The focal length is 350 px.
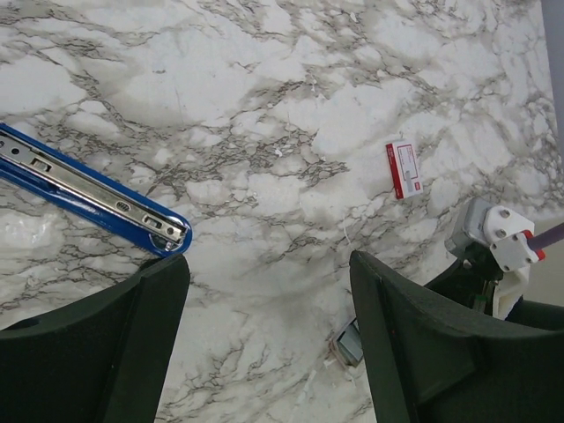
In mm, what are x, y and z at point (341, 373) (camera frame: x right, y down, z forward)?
(60, 168, 367)

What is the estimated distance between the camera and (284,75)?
0.353 m

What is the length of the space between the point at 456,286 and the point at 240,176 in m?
0.217

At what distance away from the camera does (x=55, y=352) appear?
0.204 feet

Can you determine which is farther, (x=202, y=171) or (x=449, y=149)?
(x=449, y=149)

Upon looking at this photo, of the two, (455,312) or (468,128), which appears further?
(468,128)

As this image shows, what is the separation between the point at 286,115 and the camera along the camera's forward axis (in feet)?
1.153

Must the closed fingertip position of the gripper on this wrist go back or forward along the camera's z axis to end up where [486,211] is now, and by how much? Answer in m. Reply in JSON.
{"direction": "forward", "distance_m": 0.079}

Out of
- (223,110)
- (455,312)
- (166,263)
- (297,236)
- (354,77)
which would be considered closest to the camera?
(455,312)

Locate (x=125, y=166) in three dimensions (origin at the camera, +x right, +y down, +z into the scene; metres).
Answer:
(-0.126, -0.039, 0.272)

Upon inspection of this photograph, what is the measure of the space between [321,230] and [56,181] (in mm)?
237

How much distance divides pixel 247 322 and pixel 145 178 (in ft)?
0.507

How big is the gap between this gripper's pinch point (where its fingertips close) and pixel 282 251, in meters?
0.191

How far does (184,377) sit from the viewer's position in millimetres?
285

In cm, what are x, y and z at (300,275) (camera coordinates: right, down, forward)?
(1.6, 6.0, 34.9)

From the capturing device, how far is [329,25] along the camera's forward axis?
388 mm

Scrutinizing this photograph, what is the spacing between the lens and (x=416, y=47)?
1.524ft

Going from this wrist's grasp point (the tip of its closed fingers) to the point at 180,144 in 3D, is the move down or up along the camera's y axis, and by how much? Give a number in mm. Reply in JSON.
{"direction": "up", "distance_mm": 80}

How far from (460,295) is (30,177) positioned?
1.124ft

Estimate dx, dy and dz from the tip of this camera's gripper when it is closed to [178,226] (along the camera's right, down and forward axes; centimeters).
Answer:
(-7.4, -1.1, 11.4)

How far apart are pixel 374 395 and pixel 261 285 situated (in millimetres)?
218

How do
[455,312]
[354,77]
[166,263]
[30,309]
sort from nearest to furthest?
[455,312], [166,263], [30,309], [354,77]

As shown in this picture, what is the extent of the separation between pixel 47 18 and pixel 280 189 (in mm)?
227

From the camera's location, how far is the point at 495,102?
1.835ft

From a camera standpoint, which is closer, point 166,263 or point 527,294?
point 166,263

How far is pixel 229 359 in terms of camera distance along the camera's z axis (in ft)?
1.002

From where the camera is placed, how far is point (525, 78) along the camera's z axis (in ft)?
2.025
